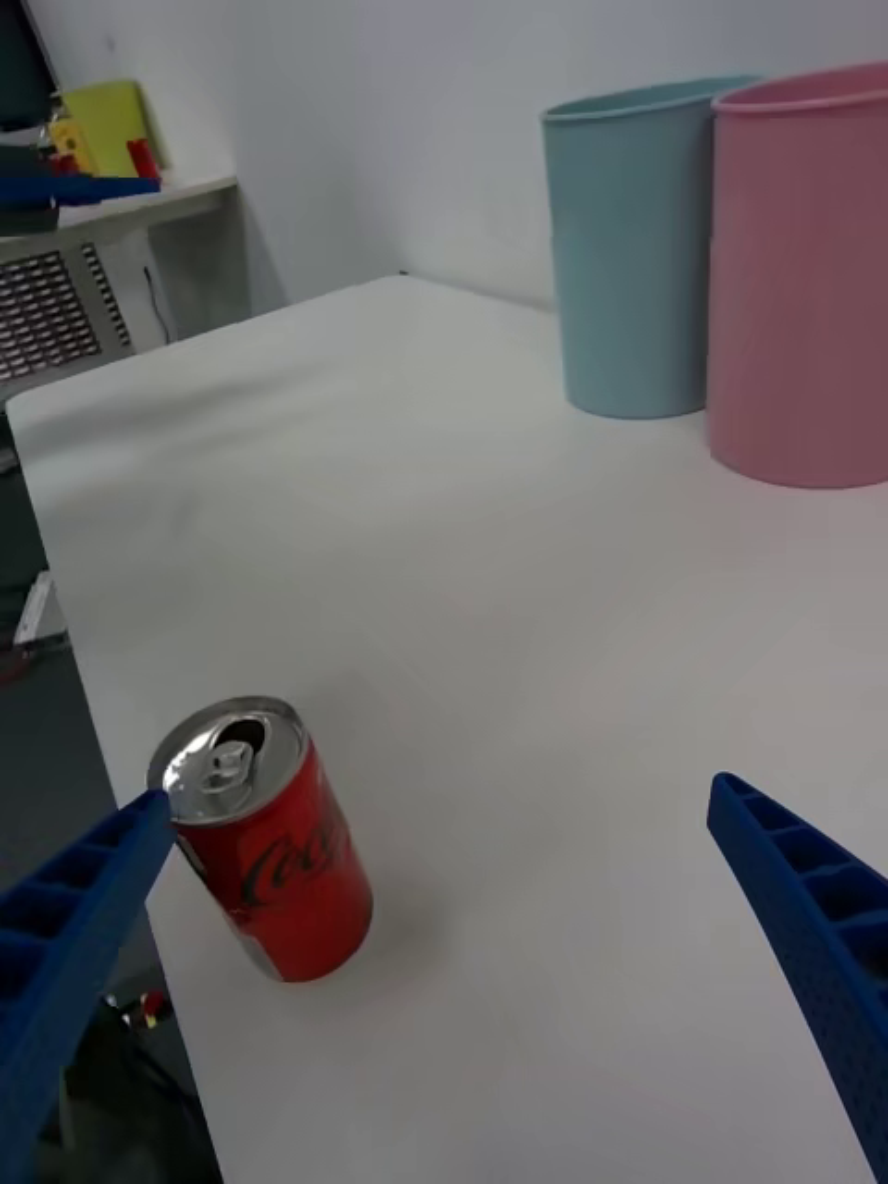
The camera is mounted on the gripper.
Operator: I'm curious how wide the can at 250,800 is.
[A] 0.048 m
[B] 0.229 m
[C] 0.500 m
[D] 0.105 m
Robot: A
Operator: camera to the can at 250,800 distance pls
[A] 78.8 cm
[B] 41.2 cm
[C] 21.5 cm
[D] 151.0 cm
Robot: C
